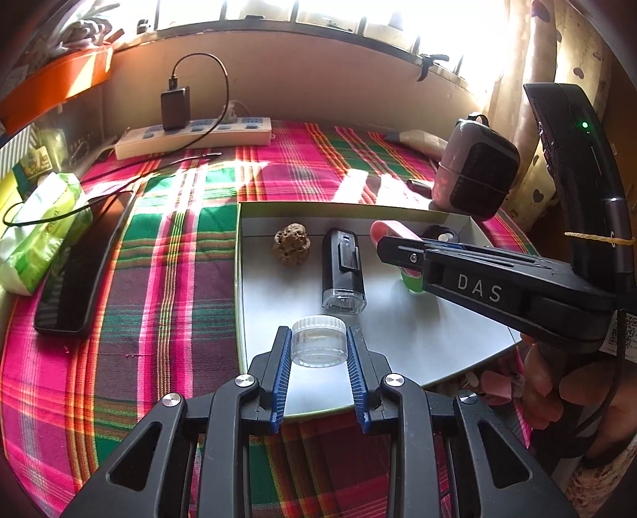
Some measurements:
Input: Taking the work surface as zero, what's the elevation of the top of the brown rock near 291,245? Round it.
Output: ~3 cm.
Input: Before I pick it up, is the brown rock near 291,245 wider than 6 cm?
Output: No.
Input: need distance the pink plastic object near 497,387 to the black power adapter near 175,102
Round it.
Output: ~48 cm.
